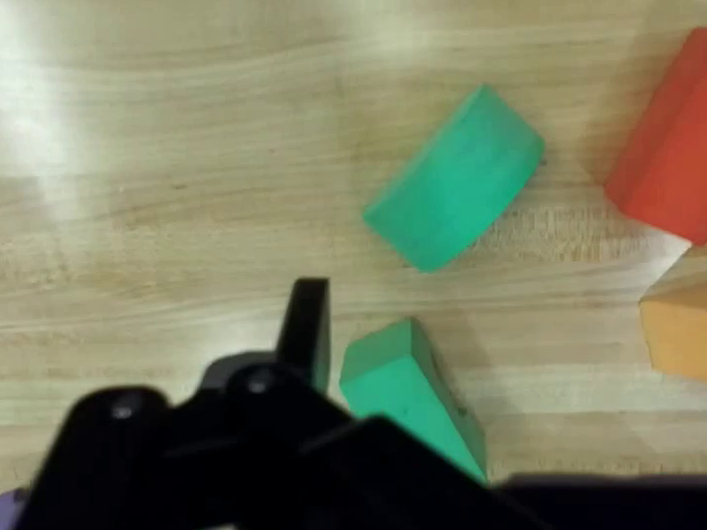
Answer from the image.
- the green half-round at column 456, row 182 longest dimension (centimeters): 8
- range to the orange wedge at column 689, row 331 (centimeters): 32
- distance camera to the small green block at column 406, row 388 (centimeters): 32
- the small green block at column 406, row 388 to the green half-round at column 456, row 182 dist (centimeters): 10
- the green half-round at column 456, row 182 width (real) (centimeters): 4
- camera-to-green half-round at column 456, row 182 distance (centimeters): 28
